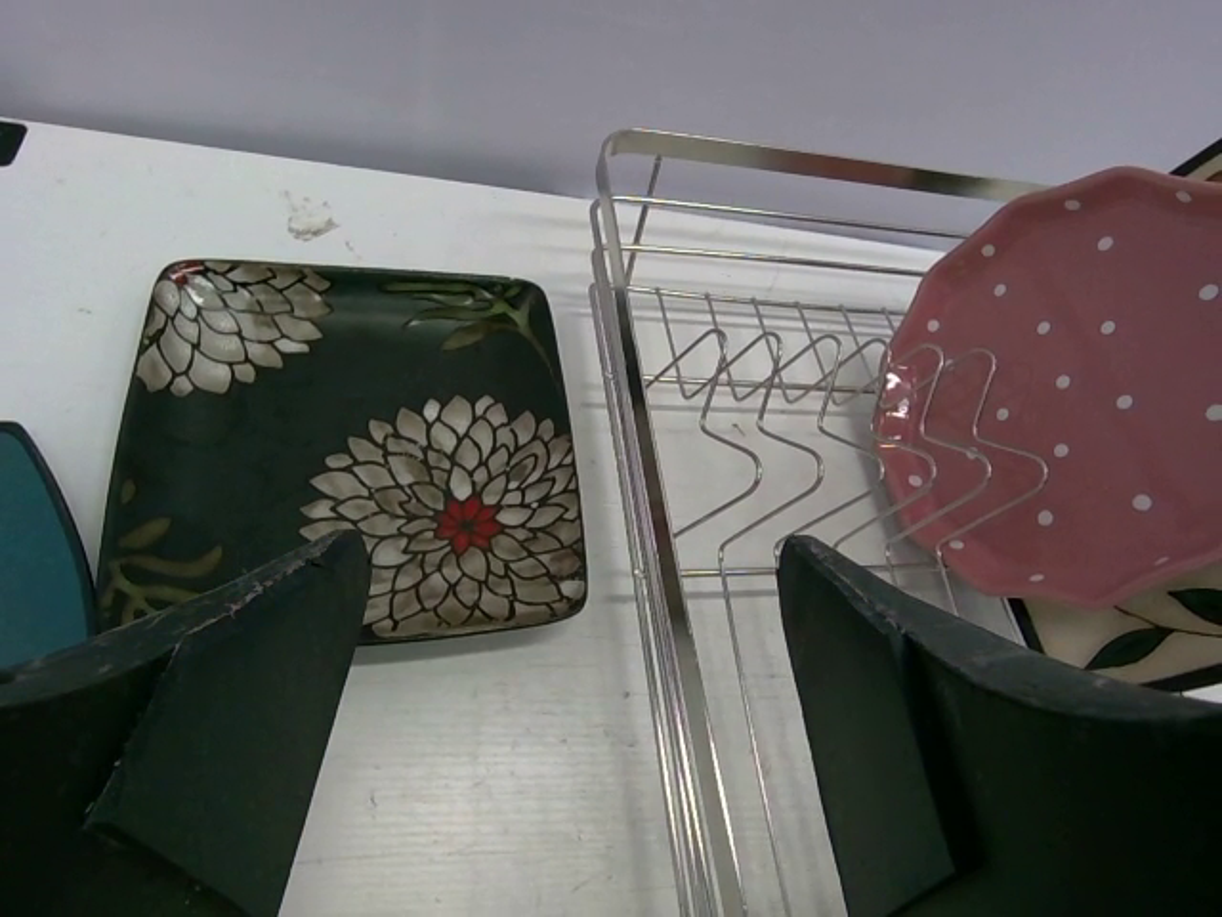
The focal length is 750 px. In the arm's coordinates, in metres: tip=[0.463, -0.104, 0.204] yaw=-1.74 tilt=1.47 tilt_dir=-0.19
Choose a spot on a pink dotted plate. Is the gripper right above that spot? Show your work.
Pink dotted plate: at (1075, 314)
Going straight down, the gripper lands at: (464, 755)
Offset right in the image ≈ 0.247 m
Offset up in the image ≈ 0.181 m
Image right, in the arm's axes = (cos(yaw), sin(yaw)) = (cos(-1.74), sin(-1.74)) = (-0.168, -0.986)
Image up, in the arm's axes = (-sin(yaw), cos(yaw)) = (0.986, -0.168)
Move = offset right × image right + offset up × image up = 0.247 × (-0.168, -0.986) + 0.181 × (0.986, -0.168) = (0.137, -0.274) m
Goal = tip + move = (0.463, -0.104) + (0.137, -0.274) = (0.600, -0.378) m
Distance to move = √(0.137² + (-0.274)²) = 0.306 m
Lined up (within 0.02 m)? 0.306 ≥ 0.02, so no
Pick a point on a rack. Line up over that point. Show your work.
Rack: at (745, 323)
Going straight down, the gripper lands at: (464, 755)
Offset right in the image ≈ 0.143 m
Offset up in the image ≈ 0.260 m
Image right, in the arm's axes = (cos(yaw), sin(yaw)) = (cos(-1.74), sin(-1.74)) = (-0.168, -0.986)
Image up, in the arm's axes = (-sin(yaw), cos(yaw)) = (0.986, -0.168)
Move = offset right × image right + offset up × image up = 0.143 × (-0.168, -0.986) + 0.260 × (0.986, -0.168) = (0.232, -0.185) m
Goal = tip + move = (0.463, -0.104) + (0.232, -0.185) = (0.695, -0.289) m
Distance to move = √(0.232² + (-0.185)²) = 0.297 m
Lined up to begin with (within 0.02 m)? 0.297 ≥ 0.02, so no
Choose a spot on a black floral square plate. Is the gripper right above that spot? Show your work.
Black floral square plate: at (308, 402)
Going straight down, the gripper lands at: (464, 755)
Offset right in the image ≈ -0.092 m
Offset up in the image ≈ 0.152 m
Image right, in the arm's axes = (cos(yaw), sin(yaw)) = (cos(-1.74), sin(-1.74)) = (-0.168, -0.986)
Image up, in the arm's axes = (-sin(yaw), cos(yaw)) = (0.986, -0.168)
Move = offset right × image right + offset up × image up = -0.092 × (-0.168, -0.986) + 0.152 × (0.986, -0.168) = (0.165, 0.065) m
Goal = tip + move = (0.463, -0.104) + (0.165, 0.065) = (0.628, -0.039) m
Distance to move = √(0.165² + 0.065²) = 0.177 m
Lined up (within 0.02 m)? 0.177 ≥ 0.02, so no
